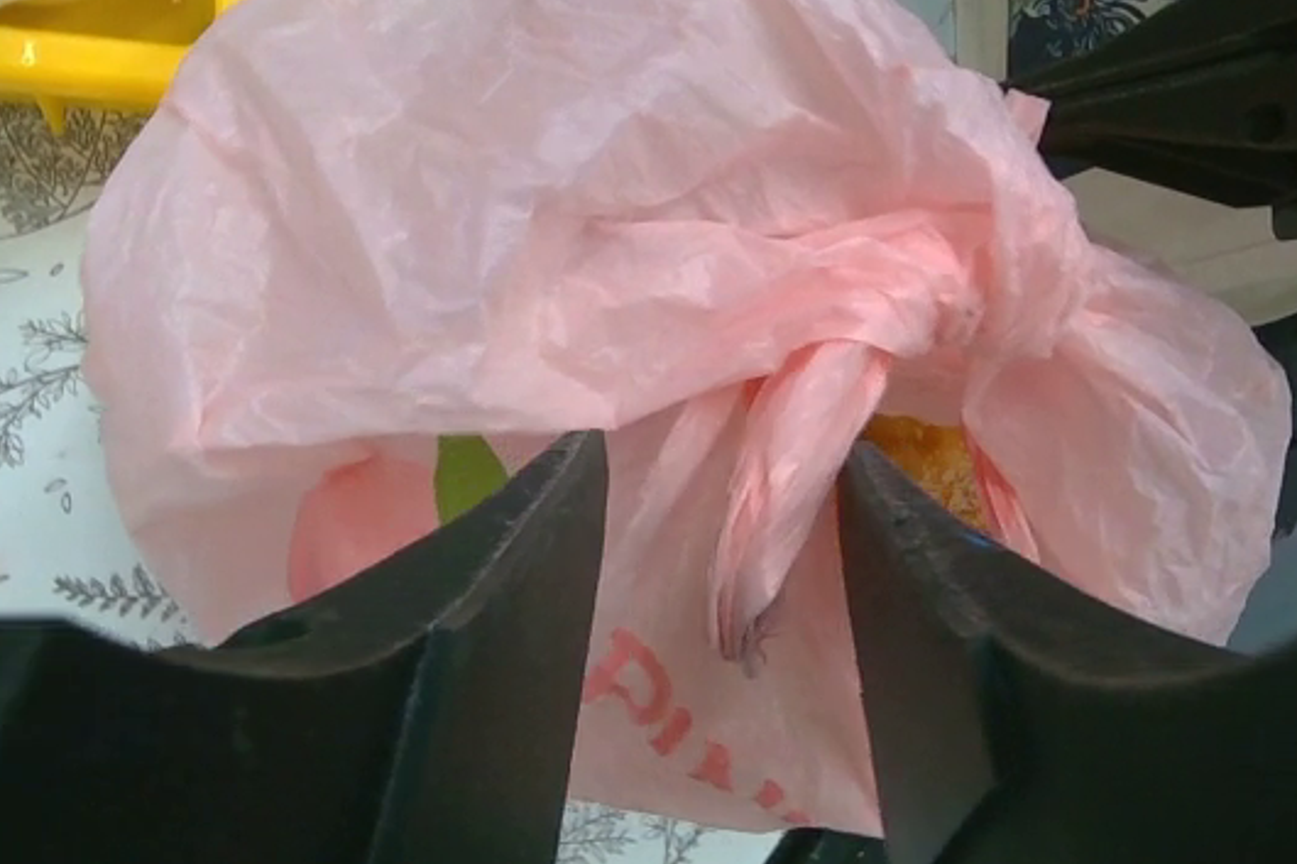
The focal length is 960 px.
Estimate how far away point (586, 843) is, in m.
0.306
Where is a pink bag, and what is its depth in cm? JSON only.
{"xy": [590, 150], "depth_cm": 16.2}
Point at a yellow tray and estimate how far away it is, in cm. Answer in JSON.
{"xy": [106, 50], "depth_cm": 21.9}
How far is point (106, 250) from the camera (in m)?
0.156
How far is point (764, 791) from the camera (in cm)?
16.2
